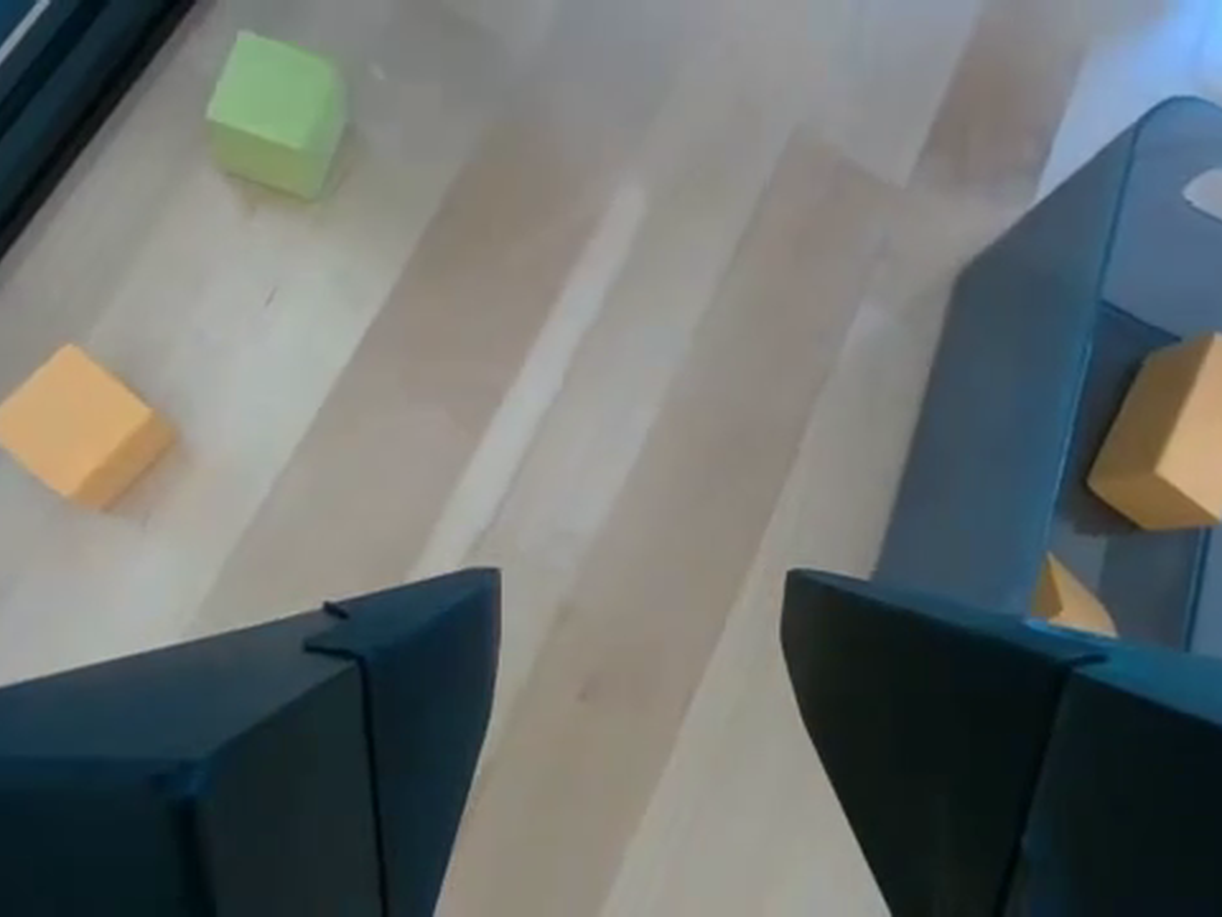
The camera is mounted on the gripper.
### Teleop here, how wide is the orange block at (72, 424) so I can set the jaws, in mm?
Around 37 mm.

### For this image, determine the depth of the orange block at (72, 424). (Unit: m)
Around 0.213 m.

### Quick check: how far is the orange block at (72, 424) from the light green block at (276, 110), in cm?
Around 10.6 cm.

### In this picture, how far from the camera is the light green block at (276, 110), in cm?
Around 23.9 cm.

